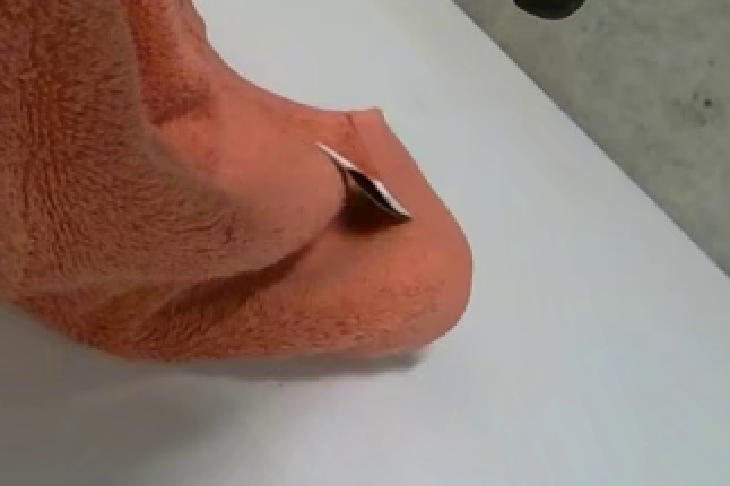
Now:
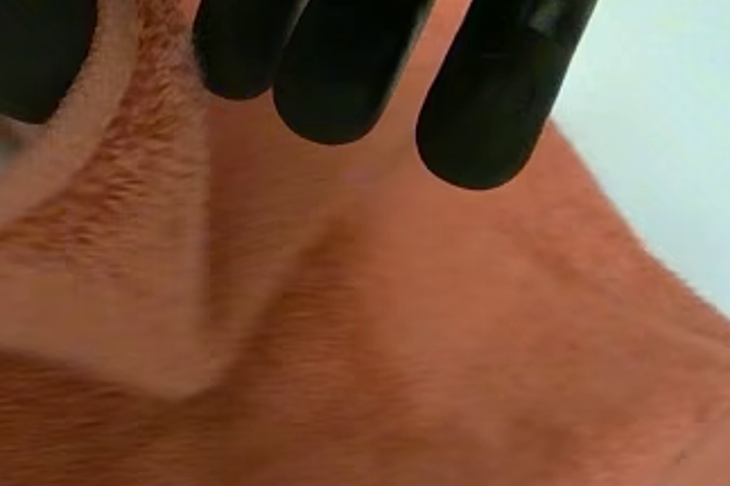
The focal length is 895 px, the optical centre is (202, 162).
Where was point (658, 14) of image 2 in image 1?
[509, 279]
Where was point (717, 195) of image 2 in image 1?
[598, 453]
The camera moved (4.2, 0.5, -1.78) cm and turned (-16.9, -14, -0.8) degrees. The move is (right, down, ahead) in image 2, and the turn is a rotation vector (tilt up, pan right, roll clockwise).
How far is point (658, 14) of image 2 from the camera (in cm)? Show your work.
In image 1: (509, 279)
Lens distortion: small
With the camera's turn undone = (509, 279) rotated by (16.9, 14, 0.8) degrees = (785, 16)
Disparity in x = 785 − 658 = 127 px
Pixels from centre = 785 − 202 = 583 px
Depth = (focal length × move right − pixels from centre × move ahead) / disparity = (895 × 4.2 − 583 × (-1.78)) / 127 = (3759 − (-1037.74)) / 127 = 4796.74 / 127 = 37.8 cm
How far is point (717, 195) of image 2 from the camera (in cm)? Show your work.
In image 1: (598, 453)
Lens distortion: small
With the camera's turn undone = (598, 453) rotated by (16.9, 14, 0.8) degrees = (863, 208)
Disparity in x = 863 − 717 = 146 px
Pixels from centre = 863 − 202 = 661 px
Depth = (focal length × move right − pixels from centre × move ahead) / disparity = (895 × 4.2 − 661 × (-1.78)) / 146 = (3759 − (-1176.58)) / 146 = 4935.58 / 146 = 33.8 cm
